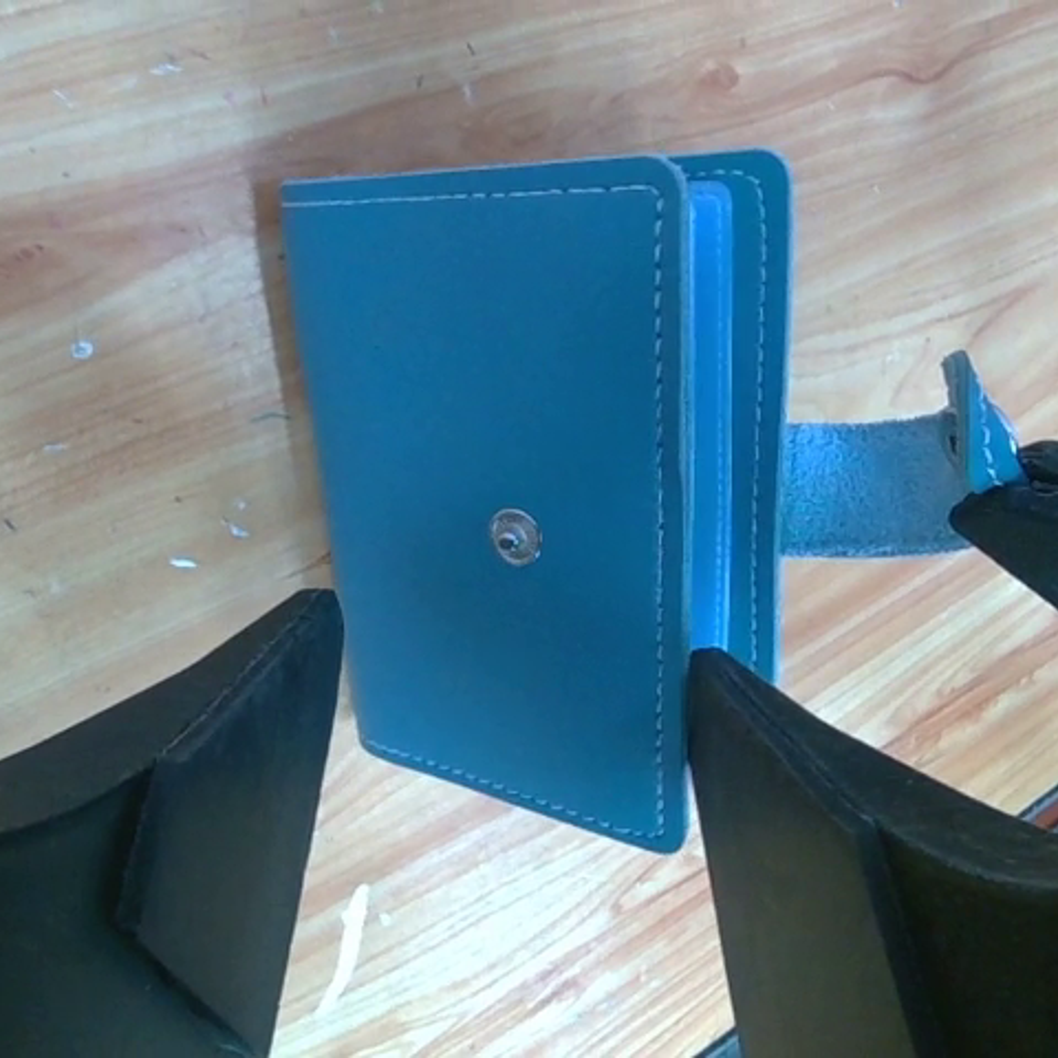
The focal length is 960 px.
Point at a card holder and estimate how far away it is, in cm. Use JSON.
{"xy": [545, 303], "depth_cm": 12.8}
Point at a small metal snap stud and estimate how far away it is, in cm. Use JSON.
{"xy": [512, 527], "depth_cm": 14.4}
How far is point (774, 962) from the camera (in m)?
0.10
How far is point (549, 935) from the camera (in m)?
0.24
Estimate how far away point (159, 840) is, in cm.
9.1
